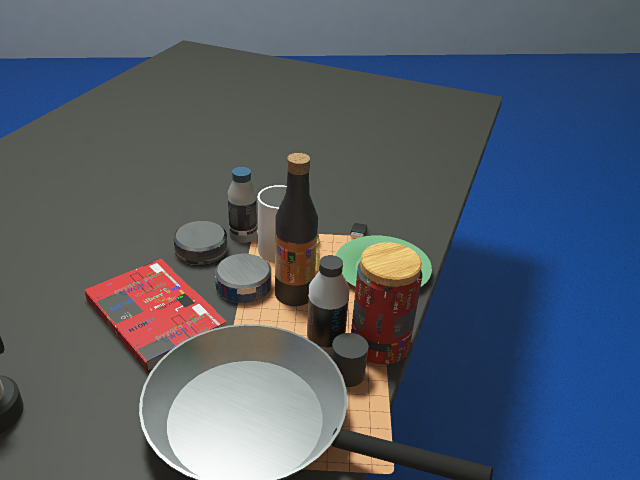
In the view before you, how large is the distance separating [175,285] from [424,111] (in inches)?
34.15

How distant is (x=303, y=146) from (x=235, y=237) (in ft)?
1.249

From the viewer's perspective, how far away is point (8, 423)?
732mm

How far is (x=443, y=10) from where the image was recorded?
12.626ft

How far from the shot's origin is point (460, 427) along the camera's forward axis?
1.621m

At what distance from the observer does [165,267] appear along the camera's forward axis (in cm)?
97.1

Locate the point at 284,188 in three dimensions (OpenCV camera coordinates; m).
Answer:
(-0.057, -0.083, 1.021)

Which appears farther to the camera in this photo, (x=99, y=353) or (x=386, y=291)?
(x=99, y=353)

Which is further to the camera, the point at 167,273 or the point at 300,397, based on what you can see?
the point at 167,273

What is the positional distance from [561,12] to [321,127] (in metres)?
3.168

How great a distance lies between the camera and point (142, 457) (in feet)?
2.354

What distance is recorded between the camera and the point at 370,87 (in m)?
1.669

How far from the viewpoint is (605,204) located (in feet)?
8.456

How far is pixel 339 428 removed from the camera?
708 mm

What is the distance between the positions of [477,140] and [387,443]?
0.921 meters

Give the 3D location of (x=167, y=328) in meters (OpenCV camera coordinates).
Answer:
(-0.207, 0.120, 0.862)

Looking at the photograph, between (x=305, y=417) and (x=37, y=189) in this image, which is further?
(x=37, y=189)
